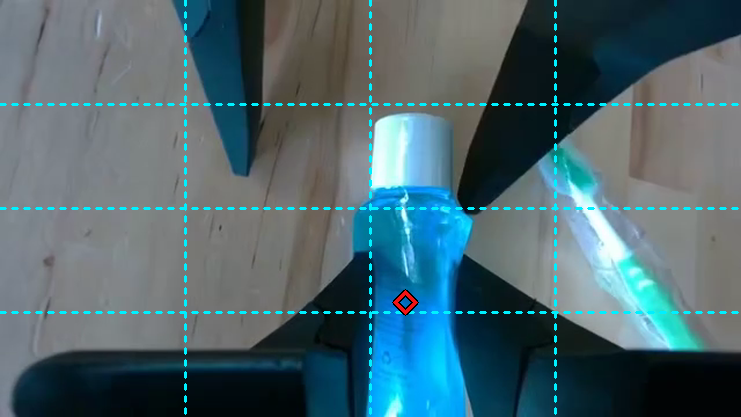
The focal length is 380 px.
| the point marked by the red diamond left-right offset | 2 mm left |
